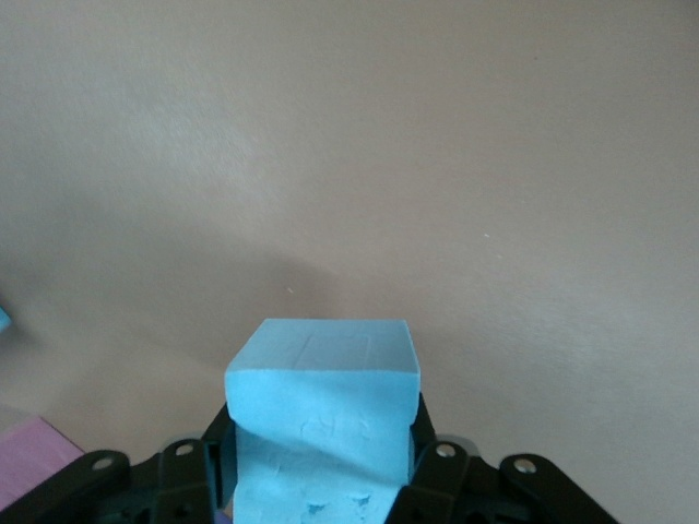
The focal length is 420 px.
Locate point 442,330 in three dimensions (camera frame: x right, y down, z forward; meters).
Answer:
(0.053, 0.038, 0.251)

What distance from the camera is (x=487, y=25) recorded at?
0.235m

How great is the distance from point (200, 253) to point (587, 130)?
0.767 ft

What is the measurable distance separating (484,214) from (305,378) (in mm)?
162

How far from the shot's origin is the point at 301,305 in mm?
247

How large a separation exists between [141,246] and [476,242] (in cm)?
19.4

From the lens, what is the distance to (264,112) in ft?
0.778

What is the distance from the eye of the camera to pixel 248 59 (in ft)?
0.768

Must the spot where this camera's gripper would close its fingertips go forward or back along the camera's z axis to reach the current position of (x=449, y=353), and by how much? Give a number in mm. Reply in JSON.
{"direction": "forward", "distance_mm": 88}

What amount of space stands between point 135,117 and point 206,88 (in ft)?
0.141

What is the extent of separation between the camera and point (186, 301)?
0.246 m

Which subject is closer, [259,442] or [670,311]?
[259,442]

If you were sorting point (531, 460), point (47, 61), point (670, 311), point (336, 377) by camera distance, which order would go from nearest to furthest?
point (531, 460) → point (336, 377) → point (47, 61) → point (670, 311)

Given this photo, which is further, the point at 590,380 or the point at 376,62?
the point at 590,380

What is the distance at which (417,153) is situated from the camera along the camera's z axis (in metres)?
0.241

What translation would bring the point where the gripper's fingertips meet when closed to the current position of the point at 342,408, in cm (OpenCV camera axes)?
(0.7, -1.9, -3.6)

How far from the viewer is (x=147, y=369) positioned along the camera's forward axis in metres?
0.249

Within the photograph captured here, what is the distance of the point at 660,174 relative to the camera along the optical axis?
0.805 feet

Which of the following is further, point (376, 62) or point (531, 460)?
point (376, 62)

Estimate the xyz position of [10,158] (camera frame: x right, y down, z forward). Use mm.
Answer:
(-193, -61, 236)

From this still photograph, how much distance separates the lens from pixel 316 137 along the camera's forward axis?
0.239 meters

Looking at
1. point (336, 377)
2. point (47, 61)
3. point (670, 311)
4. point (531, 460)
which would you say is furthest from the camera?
point (670, 311)

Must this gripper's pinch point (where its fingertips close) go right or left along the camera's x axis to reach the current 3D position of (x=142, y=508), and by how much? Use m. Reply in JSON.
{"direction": "left", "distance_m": 0.042}

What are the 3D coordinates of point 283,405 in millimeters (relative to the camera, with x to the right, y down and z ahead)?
(-21, 42, 128)

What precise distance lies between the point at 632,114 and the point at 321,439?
24.9 cm

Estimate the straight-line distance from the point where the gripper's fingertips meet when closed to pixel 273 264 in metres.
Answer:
0.109

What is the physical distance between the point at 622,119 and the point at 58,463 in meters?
0.376
